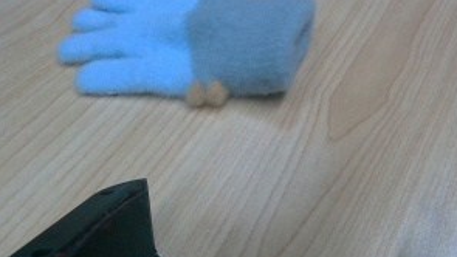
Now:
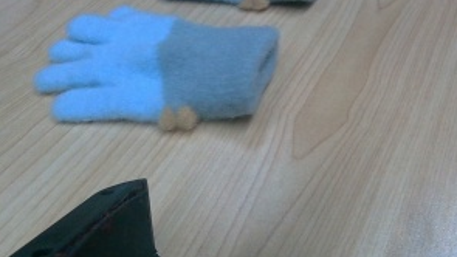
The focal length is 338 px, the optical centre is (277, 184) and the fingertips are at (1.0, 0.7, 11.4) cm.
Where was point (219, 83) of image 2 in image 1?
[252, 56]
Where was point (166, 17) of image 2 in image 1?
out of view
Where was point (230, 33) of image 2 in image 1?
[263, 3]
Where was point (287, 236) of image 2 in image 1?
[323, 222]
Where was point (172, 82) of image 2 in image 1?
[202, 55]
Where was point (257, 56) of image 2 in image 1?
[294, 28]
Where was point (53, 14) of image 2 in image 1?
out of view
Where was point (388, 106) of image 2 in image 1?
[431, 86]
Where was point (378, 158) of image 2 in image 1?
[421, 142]
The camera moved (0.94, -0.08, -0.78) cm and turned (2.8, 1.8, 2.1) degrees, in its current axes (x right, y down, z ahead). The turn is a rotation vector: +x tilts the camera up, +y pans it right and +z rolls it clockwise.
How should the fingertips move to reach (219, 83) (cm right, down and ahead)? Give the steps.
Same point in image 1: (252, 56)
Lens distortion: small
Without the rotation = (252, 56) rotated by (-2.8, -1.8, -2.1) degrees = (237, 75)
Parallax in x = 237 − 219 = 18 px
Pixels from centre = 237 − 277 = -40 px
Depth = (focal length × move right − pixels from centre × move ahead) ÷ parallax = (338 × 0.94 − (-40) × (-0.78)) ÷ 18 = (317.72 − 31.2) ÷ 18 = 286.52 ÷ 18 = 15.9 cm
Right of the camera = (x − centre x) × depth ÷ focal length = (219 − 277) × 15.9 ÷ 338 = -2.7 cm
Down from the camera = (y − centre y) × depth ÷ focal length = (83 − 184) × 15.9 ÷ 338 = -4.8 cm
Offset = (right, down, depth) − fingertips = (-2.7, -4.8, 15.9) − (1.0, 0.7, 11.4) = (-3.7, -5.5, 4.5) cm
Would the fingertips close on that exact spot? no
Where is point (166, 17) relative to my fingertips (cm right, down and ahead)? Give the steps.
Same point in image 1: out of view, so can't triangulate
Depth ≈ 18.7 cm
Right of the camera = (x − centre x) × depth ÷ focal length = (166 − 277) × 18.7 ÷ 338 = -6.1 cm
Down from the camera = (y − centre y) × depth ÷ focal length = (17 − 184) × 18.7 ÷ 338 = -9.2 cm
Offset = (right, down, depth) − fingertips = (-6.1, -9.2, 18.7) − (1.0, 0.7, 11.4) = (-7.1, -9.9, 7.3) cm
Would the fingertips close on that exact spot? no
